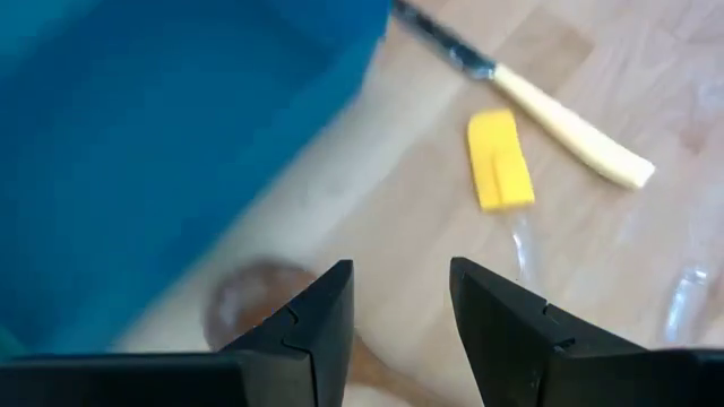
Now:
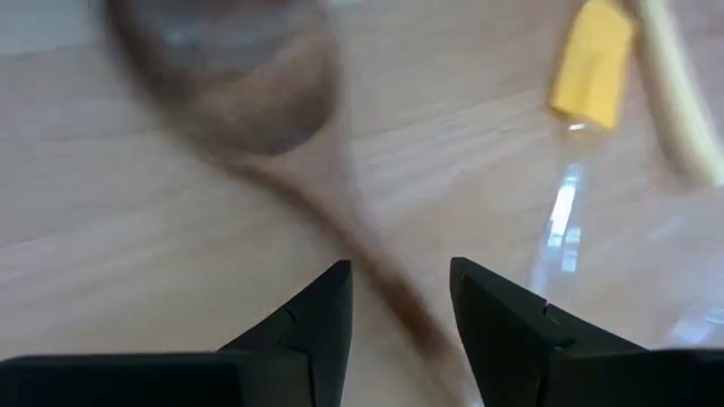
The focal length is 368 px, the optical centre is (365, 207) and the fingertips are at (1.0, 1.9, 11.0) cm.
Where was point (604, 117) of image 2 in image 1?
[523, 194]
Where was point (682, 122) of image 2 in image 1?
[590, 154]
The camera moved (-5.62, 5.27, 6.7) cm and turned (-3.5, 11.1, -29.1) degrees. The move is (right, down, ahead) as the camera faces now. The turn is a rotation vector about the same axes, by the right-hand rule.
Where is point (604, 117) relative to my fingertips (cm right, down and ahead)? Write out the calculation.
In image 1: (523, 194)
Lens distortion: small
With the camera's turn undone = (523, 194) rotated by (3.5, -11.1, 29.1) degrees = (440, 230)
Shift in x = 440 - 604 = -164 px
Pixels from centre = 440 - 365 = 75 px
Depth = (focal length * move right - pixels from centre * move ahead) / shift = (368 * (-5.62) - 75 * 6.7) / (-164) = (-2068.16 - 502.5) / (-164) = -2570.66 / (-164) = 15.7 cm
Right of the camera ~ 10.4 cm
Down from the camera ~ -3.9 cm
Offset = (right, down, depth) - fingertips = (10.4, -3.9, 15.7) - (1.0, 1.9, 11.0) = (9.4, -5.8, 4.7) cm
Between the fingers? no
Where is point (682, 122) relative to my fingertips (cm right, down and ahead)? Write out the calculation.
In image 1: (590, 154)
Lens distortion: small
With the camera's turn undone = (590, 154) rotated by (3.5, -11.1, 29.1) degrees = (507, 227)
Shift in x = 507 - 682 = -175 px
Pixels from centre = 507 - 365 = 142 px
Depth = (focal length * move right - pixels from centre * move ahead) / shift = (368 * (-5.62) - 142 * 6.7) / (-175) = (-2068.16 - 951.4) / (-175) = -3019.56 / (-175) = 17.3 cm
Right of the camera ~ 15.2 cm
Down from the camera ~ -4.1 cm
Offset = (right, down, depth) - fingertips = (15.2, -4.1, 17.3) - (1.0, 1.9, 11.0) = (14.2, -6.0, 6.3) cm
Between the fingers? no
